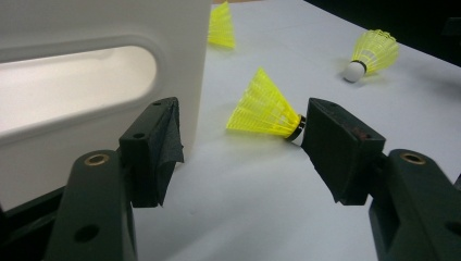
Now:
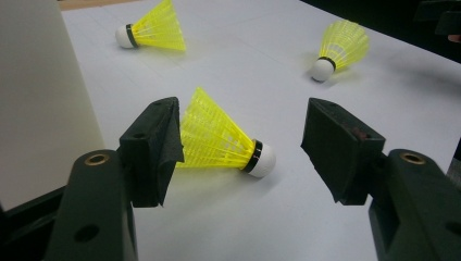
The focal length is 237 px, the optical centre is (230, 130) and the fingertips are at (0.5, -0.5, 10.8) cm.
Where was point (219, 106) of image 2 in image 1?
[274, 86]
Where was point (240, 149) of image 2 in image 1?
[286, 123]
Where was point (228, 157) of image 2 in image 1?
[276, 128]
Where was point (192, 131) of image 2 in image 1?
[248, 107]
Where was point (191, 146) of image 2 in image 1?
[245, 118]
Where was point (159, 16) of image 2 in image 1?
[217, 17]
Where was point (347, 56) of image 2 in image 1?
[377, 60]
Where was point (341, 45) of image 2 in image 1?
[373, 51]
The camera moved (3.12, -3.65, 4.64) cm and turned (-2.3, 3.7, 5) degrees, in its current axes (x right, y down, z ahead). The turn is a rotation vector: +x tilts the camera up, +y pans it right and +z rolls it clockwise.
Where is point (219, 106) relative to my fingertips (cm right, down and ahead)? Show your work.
Same point in image 1: (274, 86)
Lens distortion: small
Without the rotation = (274, 86) rotated by (2.3, -3.7, -5) degrees = (254, 74)
Disparity in x = 254 − 219 = 35 px
Pixels from centre = 254 − 230 = 24 px
Depth = (focal length × move right − pixels from centre × move ahead) / disparity = (237 × 3.12 − 24 × 4.64) / 35 = (739.44 − 111.36) / 35 = 628.08 / 35 = 17.9 cm
Right of the camera = (x − centre x) × depth / focal length = (219 − 230) × 17.9 / 237 = -0.8 cm
Down from the camera = (y − centre y) × depth / focal length = (106 − 130) × 17.9 / 237 = -1.8 cm
From the fingertips = (right, down, depth) − fingertips = (-0.8, -1.8, 17.9) − (0.5, -0.5, 10.8) = (-1.3, -1.3, 7.1) cm
If I closed now, would that point be between the fingertips? no
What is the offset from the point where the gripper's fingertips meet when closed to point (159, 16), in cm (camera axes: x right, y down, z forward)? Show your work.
Same point in image 1: (217, 17)
Lens distortion: small
Without the rotation = (217, 17) rotated by (2.3, -3.7, -5) degrees = (191, 7)
Disparity in x = 191 − 159 = 32 px
Pixels from centre = 191 − 230 = -39 px
Depth = (focal length × move right − pixels from centre × move ahead) / disparity = (237 × 3.12 − (-39) × 4.64) / 32 = (739.44 − (-180.96)) / 32 = 920.4 / 32 = 28.8 cm
Right of the camera ≈ -8.8 cm
Down from the camera ≈ -14.0 cm
From the fingertips = (right, down, depth) − fingertips = (-8.8, -14.0, 28.8) − (0.5, -0.5, 10.8) = (-9.3, -13.5, 18.0) cm
If I closed now, would that point be between the fingertips? no
